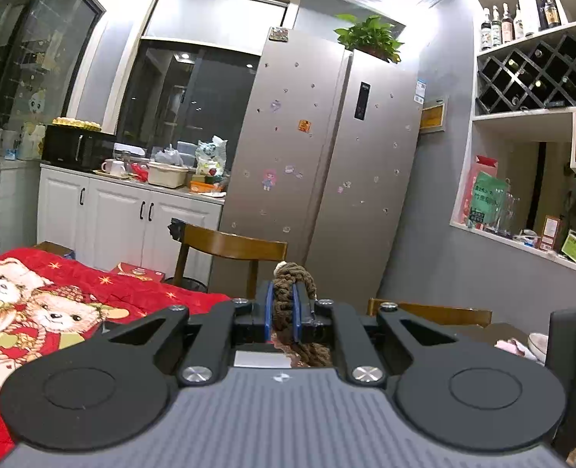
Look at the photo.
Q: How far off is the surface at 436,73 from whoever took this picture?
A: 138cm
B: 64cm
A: A: 138cm
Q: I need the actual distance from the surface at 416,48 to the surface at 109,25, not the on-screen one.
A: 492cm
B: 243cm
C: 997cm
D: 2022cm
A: B: 243cm
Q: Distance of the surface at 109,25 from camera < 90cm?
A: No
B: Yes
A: A: No
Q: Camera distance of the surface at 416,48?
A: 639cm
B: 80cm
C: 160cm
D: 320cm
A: C: 160cm
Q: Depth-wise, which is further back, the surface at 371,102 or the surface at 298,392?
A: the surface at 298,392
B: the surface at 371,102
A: B: the surface at 371,102
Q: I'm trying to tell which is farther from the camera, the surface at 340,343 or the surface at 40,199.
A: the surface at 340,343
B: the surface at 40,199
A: B: the surface at 40,199
